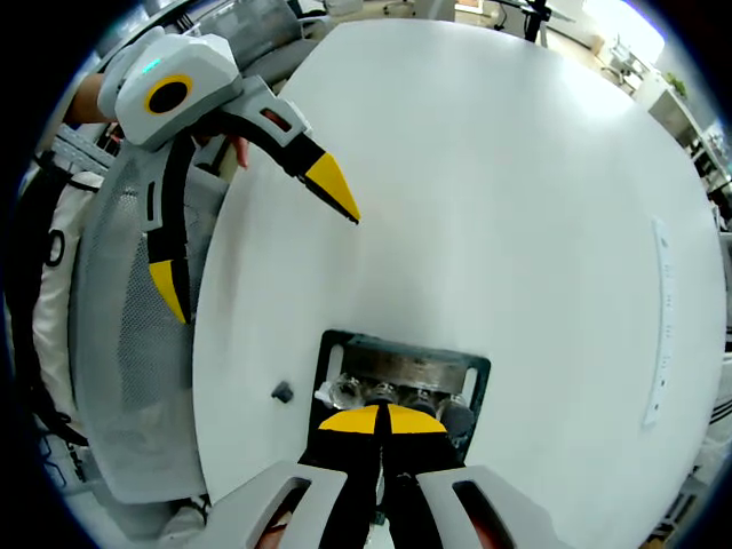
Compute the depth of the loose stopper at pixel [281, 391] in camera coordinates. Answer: Approximately 19 cm.
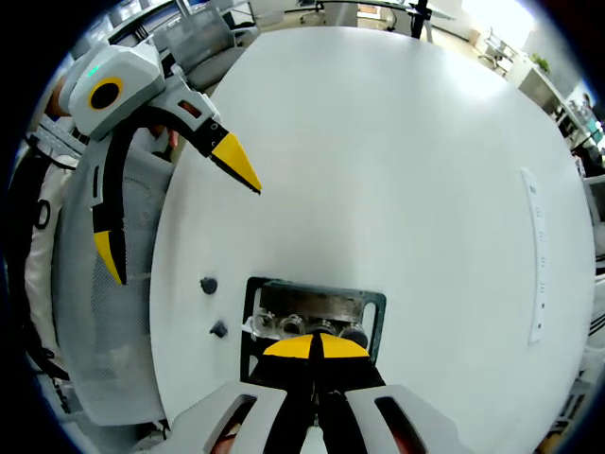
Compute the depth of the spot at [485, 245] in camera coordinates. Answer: Approximately 18 cm.
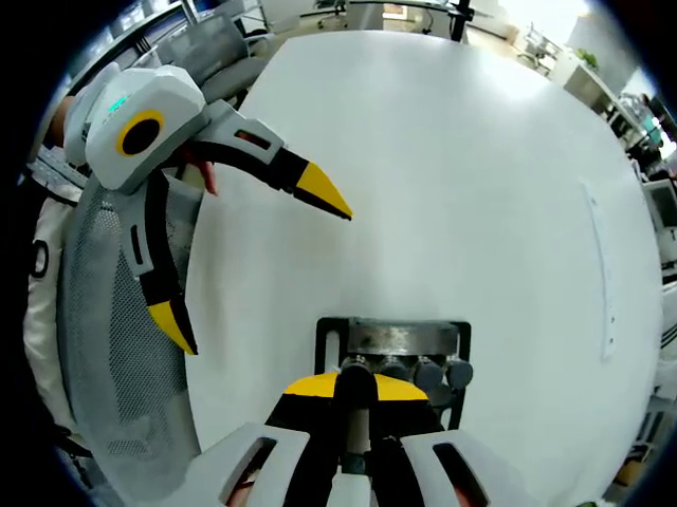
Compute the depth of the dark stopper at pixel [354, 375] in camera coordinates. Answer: Approximately 12 cm.
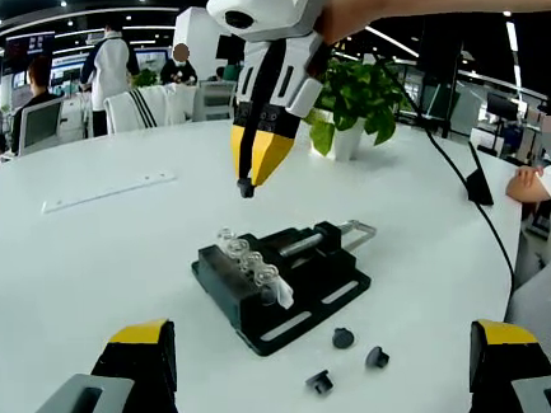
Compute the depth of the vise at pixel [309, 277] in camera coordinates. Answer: Approximately 26 cm.
